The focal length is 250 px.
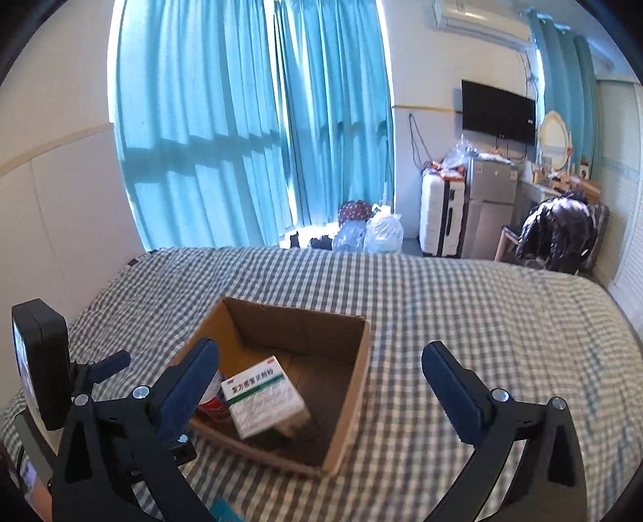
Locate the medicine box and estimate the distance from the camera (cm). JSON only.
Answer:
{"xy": [261, 398], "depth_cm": 23.7}

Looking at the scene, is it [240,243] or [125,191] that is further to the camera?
[240,243]

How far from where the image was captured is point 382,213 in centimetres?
156.8

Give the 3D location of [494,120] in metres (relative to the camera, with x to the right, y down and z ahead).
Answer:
(1.388, -1.191, 1.341)

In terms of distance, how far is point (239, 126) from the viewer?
1260 mm

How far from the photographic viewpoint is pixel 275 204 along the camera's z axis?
190.5 cm

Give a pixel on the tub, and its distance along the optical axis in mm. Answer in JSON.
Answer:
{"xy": [211, 400], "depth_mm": 249}

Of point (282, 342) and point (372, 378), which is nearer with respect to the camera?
point (372, 378)

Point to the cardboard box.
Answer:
[349, 386]

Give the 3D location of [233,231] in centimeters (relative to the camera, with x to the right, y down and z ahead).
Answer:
(-50.6, -21.9, 136.1)

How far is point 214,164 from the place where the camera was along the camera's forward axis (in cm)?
113.0

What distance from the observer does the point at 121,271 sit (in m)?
0.625

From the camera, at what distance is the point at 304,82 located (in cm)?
169.0

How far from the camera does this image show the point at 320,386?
0.332 meters

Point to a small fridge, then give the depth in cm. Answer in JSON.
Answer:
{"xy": [488, 209], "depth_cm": 146.6}

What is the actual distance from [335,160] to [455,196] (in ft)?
3.574

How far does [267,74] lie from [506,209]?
2112mm

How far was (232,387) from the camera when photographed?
25.0cm

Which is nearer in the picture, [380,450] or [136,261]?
[380,450]

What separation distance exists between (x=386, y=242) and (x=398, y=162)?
835 mm

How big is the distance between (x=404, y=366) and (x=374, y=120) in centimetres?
205.5
